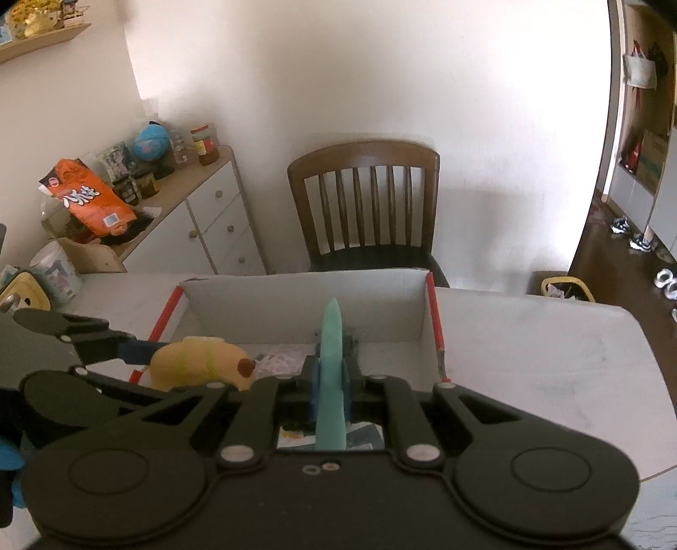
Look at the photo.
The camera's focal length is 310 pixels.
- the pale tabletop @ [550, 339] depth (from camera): 331 millimeters
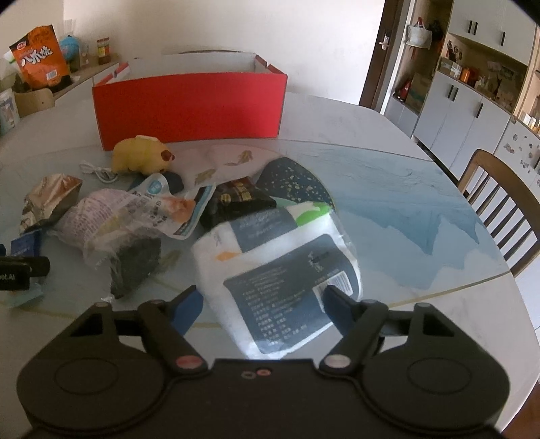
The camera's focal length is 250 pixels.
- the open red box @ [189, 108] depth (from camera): 312 millimeters
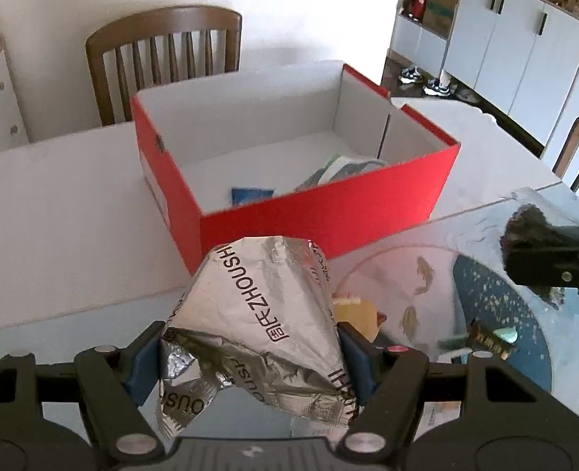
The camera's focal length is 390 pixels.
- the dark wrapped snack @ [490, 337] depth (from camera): 302 millimeters
